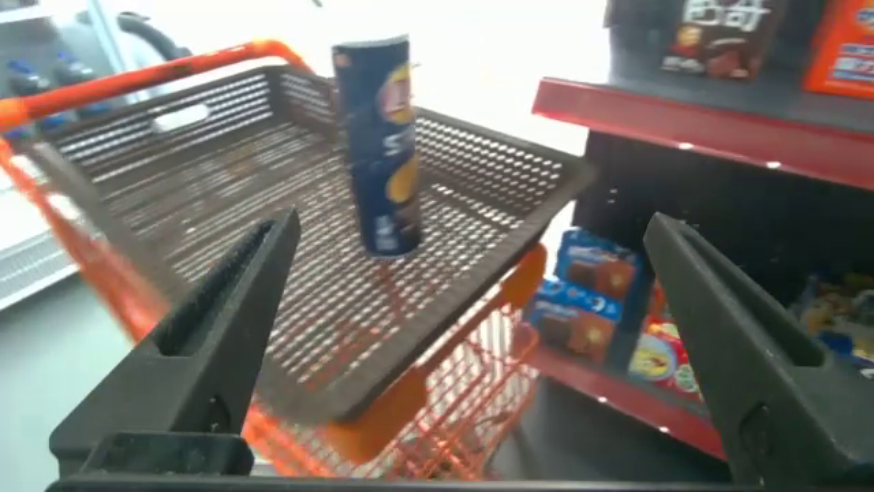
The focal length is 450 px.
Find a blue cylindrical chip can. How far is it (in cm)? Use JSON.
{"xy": [372, 62], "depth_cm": 33.3}
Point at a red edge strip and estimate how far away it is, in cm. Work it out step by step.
Location: (824, 152)
Edge pixels: (702, 152), (711, 109)
Apparent size = sqrt((711 - 702)^2 + (152 - 109)^2) = 44 px
Physical size ≈ 3.9 cm
Distance = focal length * physical size / apparent size = 450 * 3.9 / 44 = 39.9 cm
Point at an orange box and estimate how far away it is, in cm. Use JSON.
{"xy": [841, 69], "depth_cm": 41.9}
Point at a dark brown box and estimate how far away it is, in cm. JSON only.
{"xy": [724, 34], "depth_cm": 44.7}
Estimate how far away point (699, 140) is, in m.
0.43
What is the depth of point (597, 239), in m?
0.74
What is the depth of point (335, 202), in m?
0.53
